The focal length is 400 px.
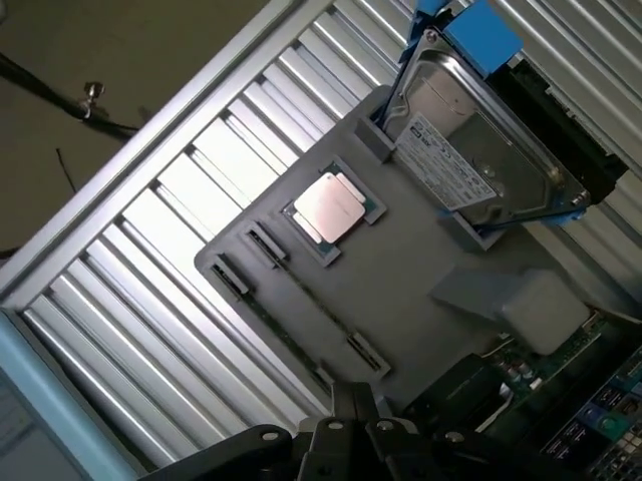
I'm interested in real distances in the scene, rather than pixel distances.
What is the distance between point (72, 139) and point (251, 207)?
1.17m

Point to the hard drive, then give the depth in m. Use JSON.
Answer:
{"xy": [480, 150], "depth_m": 0.188}

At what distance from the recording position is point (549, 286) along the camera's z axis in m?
0.17

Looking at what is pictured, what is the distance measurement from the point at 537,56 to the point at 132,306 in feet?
1.26

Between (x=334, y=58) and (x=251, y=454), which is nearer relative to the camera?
(x=251, y=454)

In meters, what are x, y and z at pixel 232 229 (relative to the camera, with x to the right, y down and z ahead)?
(-0.068, -0.012, 0.306)

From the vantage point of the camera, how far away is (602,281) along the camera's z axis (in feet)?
1.03

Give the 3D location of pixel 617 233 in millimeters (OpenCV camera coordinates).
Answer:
(239, -9, 314)

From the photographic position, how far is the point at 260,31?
31.5 centimetres

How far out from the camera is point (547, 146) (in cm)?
15.7

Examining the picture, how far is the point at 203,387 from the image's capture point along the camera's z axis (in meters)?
0.31

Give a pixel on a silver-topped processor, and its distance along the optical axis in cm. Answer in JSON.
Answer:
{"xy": [331, 206], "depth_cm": 29.1}

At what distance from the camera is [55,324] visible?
31.1 cm

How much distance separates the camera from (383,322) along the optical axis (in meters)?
0.30

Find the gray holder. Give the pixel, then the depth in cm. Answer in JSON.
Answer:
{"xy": [421, 301], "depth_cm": 30.3}

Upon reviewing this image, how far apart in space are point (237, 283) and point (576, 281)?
26.6cm

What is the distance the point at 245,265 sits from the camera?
30.4 centimetres

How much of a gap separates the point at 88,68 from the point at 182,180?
124.0cm

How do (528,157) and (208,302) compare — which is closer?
(528,157)

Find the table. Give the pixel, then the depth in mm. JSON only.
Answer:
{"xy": [202, 189], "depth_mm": 314}

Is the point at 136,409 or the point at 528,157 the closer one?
the point at 528,157
